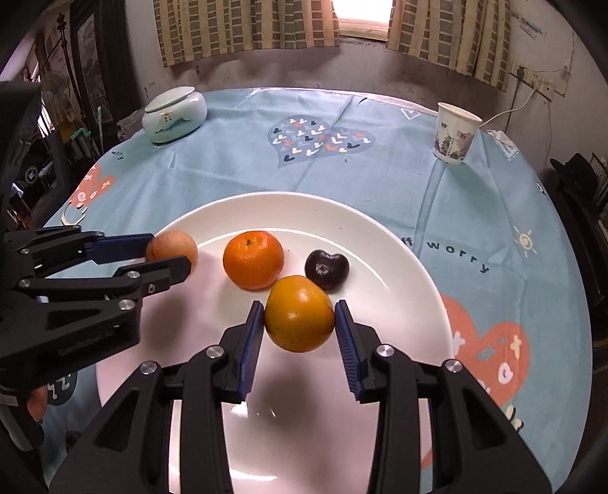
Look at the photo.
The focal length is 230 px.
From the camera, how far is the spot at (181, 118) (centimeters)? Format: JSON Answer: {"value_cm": 33.7}
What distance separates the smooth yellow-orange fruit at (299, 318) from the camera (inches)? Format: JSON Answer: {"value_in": 4.1}
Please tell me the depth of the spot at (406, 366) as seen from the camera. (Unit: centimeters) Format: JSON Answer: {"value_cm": 6.4}
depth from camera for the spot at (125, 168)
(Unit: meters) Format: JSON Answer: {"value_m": 0.326}
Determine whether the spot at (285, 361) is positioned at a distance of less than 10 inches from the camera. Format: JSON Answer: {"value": true}
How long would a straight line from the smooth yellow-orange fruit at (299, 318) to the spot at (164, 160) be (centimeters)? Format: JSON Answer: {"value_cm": 35.9}
